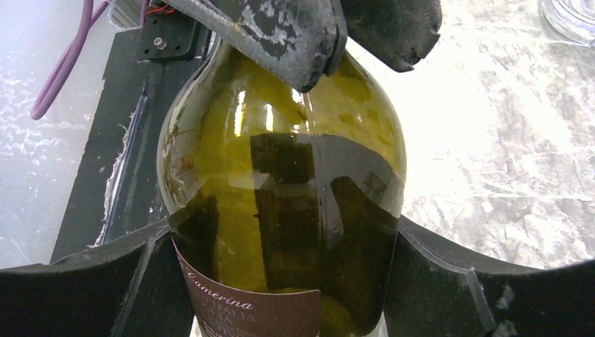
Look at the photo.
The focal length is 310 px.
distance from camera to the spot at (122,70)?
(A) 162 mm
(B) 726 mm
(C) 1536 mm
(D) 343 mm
(D)
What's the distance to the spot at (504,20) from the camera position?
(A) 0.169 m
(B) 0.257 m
(B)
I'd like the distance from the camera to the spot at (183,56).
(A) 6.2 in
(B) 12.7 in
(B)
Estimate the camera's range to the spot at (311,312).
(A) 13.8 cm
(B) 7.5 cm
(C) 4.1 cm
(B)
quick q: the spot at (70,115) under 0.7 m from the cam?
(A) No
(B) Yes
(B)
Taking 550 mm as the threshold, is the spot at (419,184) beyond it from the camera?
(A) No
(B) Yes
(A)
